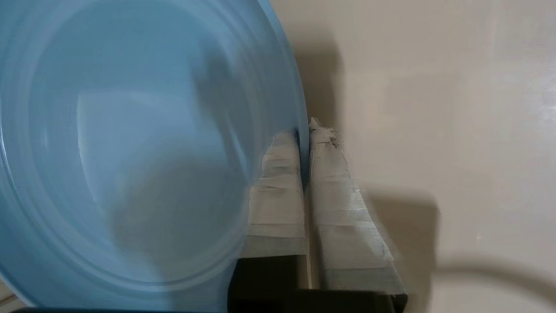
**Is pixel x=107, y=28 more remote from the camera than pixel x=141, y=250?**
No.

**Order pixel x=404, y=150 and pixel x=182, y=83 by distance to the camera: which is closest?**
Pixel x=404, y=150.

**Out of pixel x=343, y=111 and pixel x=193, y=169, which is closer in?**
Pixel x=343, y=111.

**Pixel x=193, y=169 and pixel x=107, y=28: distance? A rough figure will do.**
~0.09 m.

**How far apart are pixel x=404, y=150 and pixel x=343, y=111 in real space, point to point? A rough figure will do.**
~0.03 m.

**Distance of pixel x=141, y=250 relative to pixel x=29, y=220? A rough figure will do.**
~0.07 m.

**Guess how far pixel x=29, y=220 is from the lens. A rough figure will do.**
~0.18 m.

